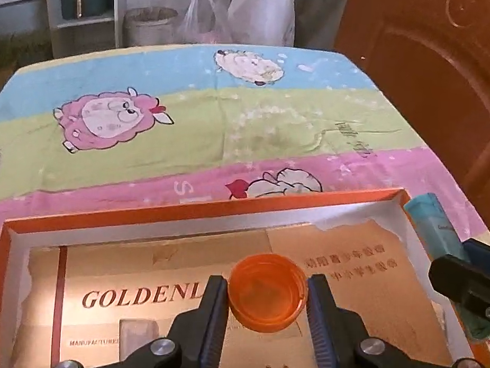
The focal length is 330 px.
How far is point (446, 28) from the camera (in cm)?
53.0
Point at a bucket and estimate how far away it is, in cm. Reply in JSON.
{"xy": [146, 24], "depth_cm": 130.9}
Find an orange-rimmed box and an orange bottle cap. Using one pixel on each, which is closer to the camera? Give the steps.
Orange-rimmed box: at (308, 228), depth ≈ 24.0 cm
Orange bottle cap: at (267, 288), depth ≈ 12.1 cm
Comparison: 12.1 < 24.0
Closer to the camera: orange bottle cap
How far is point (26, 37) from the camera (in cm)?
118.1
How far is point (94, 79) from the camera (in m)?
0.341
